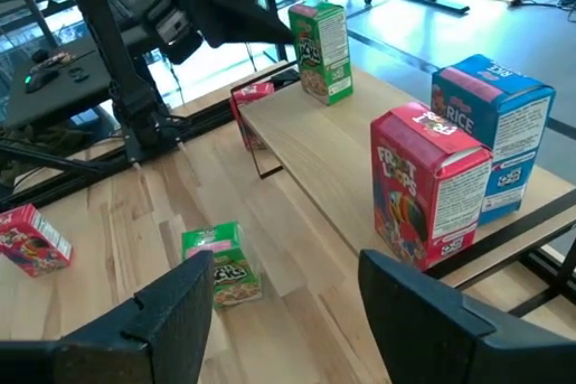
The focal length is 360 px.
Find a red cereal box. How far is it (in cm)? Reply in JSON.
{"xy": [428, 185], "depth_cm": 22.1}
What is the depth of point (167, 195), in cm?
70.8
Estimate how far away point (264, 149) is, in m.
0.73
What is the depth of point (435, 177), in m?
0.21
